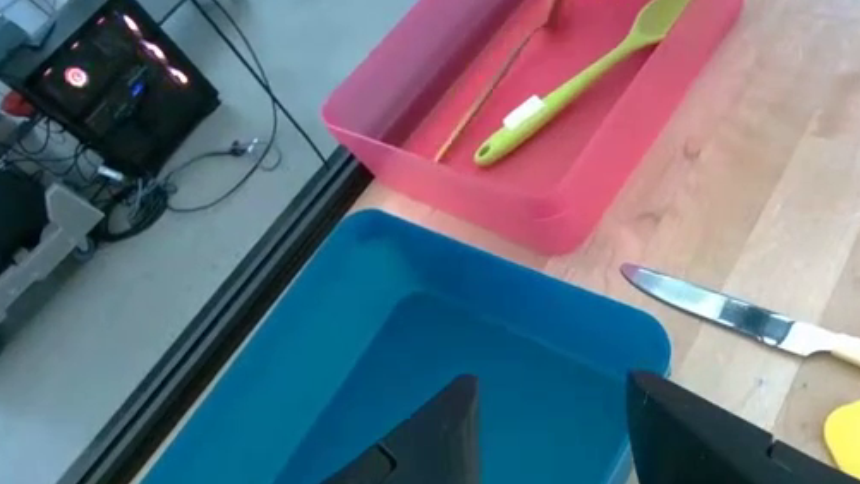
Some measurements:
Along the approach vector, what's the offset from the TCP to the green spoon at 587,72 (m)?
0.301 m

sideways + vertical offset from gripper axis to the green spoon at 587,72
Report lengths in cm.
4.9 cm right, then 6.8 cm up

